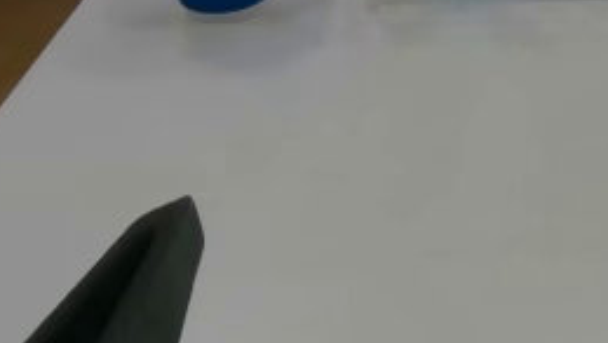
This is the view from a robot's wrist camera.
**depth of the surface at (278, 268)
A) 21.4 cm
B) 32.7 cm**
B

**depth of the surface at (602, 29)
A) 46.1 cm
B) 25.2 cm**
A

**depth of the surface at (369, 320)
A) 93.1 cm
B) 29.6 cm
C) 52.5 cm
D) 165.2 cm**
B

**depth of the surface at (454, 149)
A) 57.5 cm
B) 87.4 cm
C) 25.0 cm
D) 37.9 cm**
D

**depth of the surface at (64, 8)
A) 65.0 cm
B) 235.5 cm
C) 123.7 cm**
B

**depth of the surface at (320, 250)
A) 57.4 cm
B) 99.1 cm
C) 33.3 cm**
C

